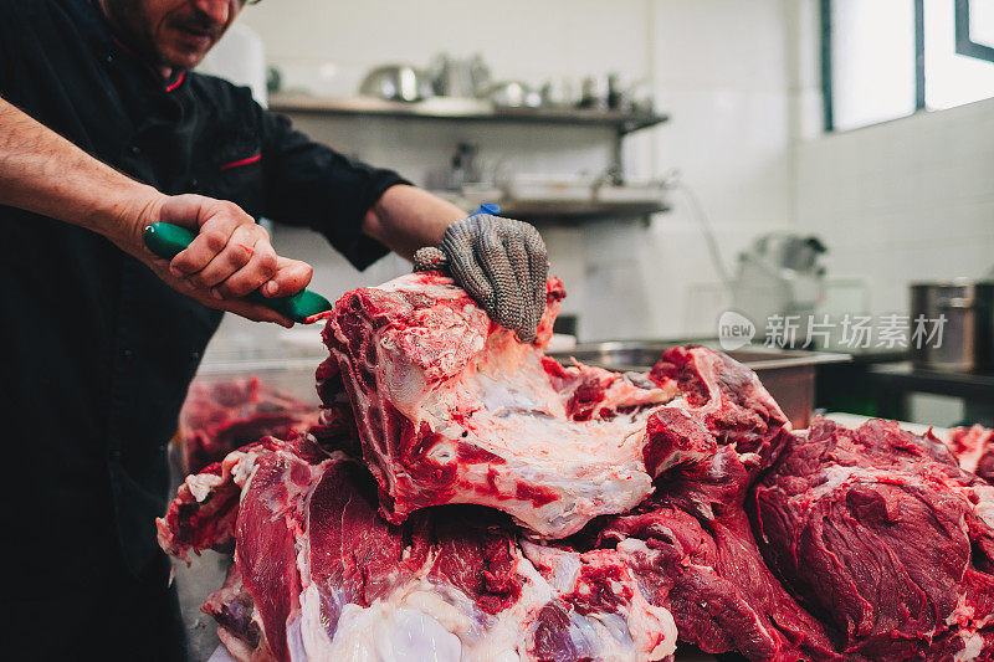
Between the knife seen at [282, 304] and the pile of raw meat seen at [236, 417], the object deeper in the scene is the pile of raw meat.
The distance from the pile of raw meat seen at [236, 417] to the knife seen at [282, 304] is 19.5 inches.
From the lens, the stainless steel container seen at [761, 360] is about 45.8 inches away.
